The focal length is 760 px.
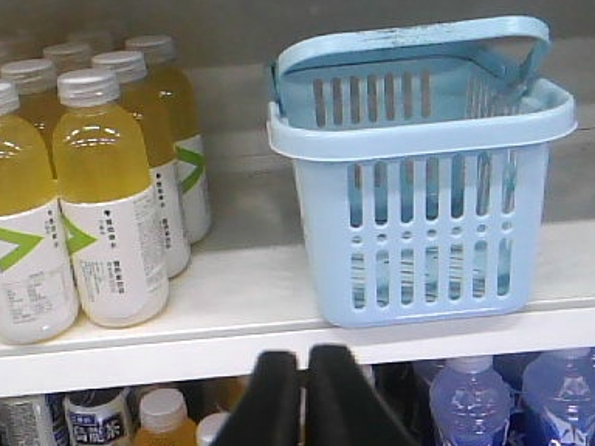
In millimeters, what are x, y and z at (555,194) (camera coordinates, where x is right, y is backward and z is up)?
(250, -742, 28)

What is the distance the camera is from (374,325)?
0.540m

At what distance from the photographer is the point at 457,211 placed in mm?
507

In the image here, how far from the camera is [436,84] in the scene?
2.330ft

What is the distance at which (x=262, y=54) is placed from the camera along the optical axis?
2.712 ft

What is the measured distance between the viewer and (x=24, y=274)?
0.530m

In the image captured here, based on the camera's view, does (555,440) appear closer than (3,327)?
No

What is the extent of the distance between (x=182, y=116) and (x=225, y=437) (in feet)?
1.888

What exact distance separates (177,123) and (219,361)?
0.208m

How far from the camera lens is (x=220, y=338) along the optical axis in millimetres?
555

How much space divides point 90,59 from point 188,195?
0.140m

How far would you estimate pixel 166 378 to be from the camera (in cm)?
55.8

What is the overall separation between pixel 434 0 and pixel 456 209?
0.381 metres

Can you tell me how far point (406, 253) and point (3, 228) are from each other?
0.889ft

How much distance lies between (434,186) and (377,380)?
0.362m

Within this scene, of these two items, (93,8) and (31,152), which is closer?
(31,152)

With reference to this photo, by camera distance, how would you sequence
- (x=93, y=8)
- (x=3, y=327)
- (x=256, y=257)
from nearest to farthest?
1. (x=3, y=327)
2. (x=256, y=257)
3. (x=93, y=8)

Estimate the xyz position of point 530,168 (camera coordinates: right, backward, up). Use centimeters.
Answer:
(14.9, -48.8, 3.5)

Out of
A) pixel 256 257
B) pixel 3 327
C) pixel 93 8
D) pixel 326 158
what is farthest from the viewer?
pixel 93 8

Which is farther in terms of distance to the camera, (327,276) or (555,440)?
(555,440)

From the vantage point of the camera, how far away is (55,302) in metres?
0.549

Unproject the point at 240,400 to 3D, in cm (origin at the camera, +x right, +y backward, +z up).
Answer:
(-0.7, -9.5, -2.2)

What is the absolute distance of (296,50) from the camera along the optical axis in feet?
1.541
